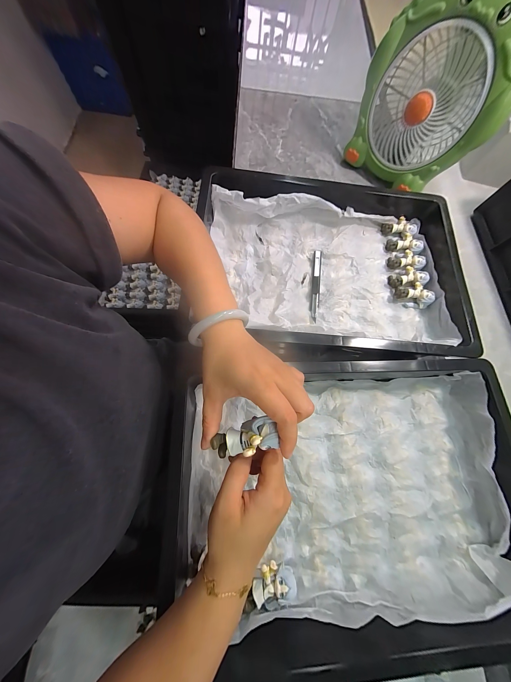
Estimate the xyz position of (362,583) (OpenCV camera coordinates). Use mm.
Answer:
(135, 305, 271)

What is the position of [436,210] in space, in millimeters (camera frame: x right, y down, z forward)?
(334, -239, 395)

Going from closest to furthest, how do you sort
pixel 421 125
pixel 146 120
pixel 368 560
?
pixel 368 560
pixel 421 125
pixel 146 120

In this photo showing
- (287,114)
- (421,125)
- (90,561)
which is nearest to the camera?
(90,561)

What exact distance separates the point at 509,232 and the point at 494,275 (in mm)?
82

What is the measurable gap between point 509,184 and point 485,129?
155mm

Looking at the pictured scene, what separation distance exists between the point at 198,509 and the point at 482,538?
0.384 metres

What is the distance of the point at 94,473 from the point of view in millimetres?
179

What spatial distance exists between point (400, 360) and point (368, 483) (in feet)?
0.591

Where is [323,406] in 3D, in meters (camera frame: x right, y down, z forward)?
(0.104, 0.101, 0.331)

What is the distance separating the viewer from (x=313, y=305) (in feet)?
1.229

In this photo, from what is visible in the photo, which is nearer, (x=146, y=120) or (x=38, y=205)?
(x=38, y=205)

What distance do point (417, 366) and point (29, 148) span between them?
449 mm

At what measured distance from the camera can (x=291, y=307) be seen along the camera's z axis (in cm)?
36.3

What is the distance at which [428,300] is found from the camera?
370 millimetres

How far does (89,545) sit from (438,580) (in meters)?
0.408

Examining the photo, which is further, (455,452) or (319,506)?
(455,452)

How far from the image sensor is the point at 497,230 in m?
0.455

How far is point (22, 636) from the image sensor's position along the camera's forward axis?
0.499 ft

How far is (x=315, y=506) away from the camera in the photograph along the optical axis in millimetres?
285

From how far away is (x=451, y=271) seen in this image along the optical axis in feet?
1.283

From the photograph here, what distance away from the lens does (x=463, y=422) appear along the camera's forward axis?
1.065ft

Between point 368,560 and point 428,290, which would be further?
point 428,290
